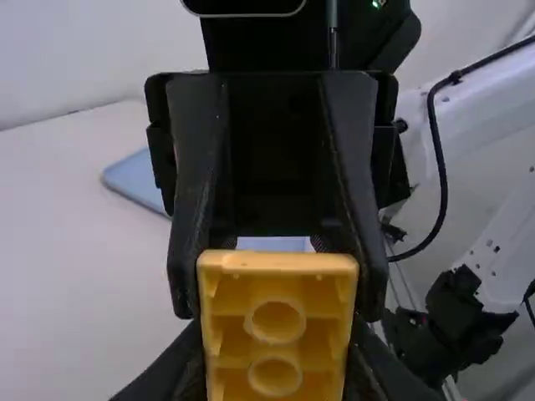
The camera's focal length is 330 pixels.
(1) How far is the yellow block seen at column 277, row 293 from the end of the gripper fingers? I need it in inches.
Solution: Around 1.3 in.
